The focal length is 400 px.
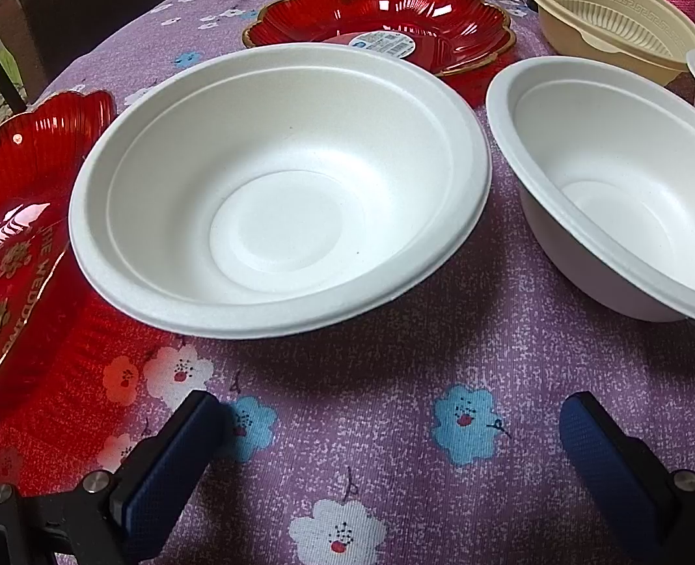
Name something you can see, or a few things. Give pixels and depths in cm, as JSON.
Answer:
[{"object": "tablecloth", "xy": [393, 359], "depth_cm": 11.0}]

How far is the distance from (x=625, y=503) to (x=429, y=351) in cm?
6.7

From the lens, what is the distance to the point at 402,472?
92 mm

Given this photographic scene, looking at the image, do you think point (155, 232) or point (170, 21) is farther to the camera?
point (170, 21)

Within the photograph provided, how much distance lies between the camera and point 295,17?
0.225m

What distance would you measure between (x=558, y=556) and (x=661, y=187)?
14.5 cm

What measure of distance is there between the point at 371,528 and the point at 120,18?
160.5 centimetres

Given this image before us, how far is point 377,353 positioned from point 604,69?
144 mm

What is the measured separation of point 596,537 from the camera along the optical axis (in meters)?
0.074

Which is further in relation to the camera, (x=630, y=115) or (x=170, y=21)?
(x=170, y=21)

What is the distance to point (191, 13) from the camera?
326 mm

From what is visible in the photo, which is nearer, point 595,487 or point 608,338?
point 595,487

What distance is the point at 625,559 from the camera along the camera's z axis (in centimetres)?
6.8

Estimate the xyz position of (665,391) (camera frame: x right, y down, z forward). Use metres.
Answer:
(0.098, 0.035, 0.092)

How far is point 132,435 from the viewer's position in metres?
0.104

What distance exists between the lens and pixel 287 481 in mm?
94

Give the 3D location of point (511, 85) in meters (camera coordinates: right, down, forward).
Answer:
(0.051, -0.064, 0.110)

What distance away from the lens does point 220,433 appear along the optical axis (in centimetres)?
10.1
